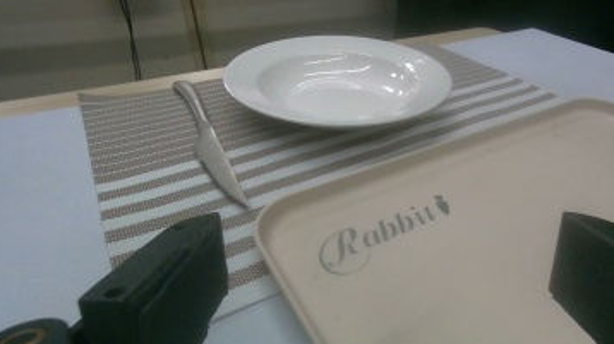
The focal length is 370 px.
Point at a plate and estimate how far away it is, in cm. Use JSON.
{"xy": [335, 81], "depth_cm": 39.9}
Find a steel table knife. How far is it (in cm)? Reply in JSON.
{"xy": [208, 149], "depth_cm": 29.7}
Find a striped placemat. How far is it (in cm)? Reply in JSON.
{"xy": [155, 187], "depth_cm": 26.2}
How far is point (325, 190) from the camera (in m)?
0.250
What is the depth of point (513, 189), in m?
0.273
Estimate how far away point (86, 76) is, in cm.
117.6
